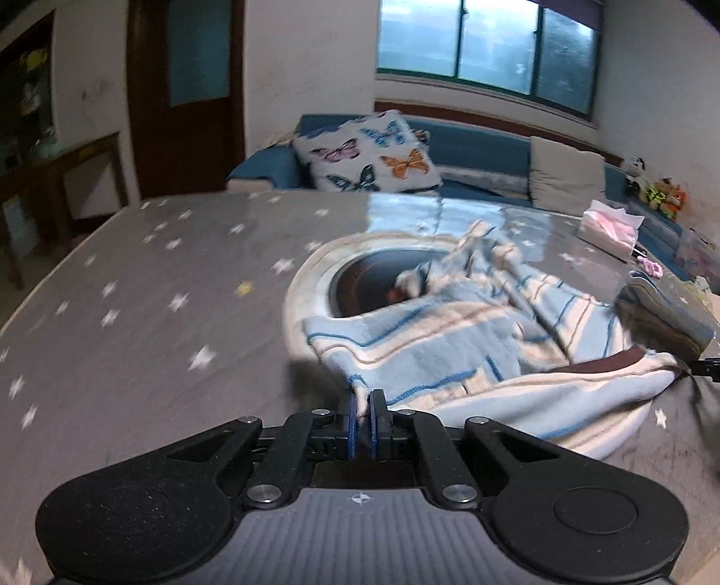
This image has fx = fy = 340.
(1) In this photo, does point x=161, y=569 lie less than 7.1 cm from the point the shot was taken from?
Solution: Yep
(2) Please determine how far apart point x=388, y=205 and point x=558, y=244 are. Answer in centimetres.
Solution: ~30.7 cm
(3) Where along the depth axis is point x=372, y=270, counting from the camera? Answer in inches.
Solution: I'd estimate 15.1 in.
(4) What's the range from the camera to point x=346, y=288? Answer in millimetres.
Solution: That's 354 mm.
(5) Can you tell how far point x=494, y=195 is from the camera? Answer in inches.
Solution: It's about 69.9 in away.
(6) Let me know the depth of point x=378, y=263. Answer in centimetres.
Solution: Looks like 39.6 cm.
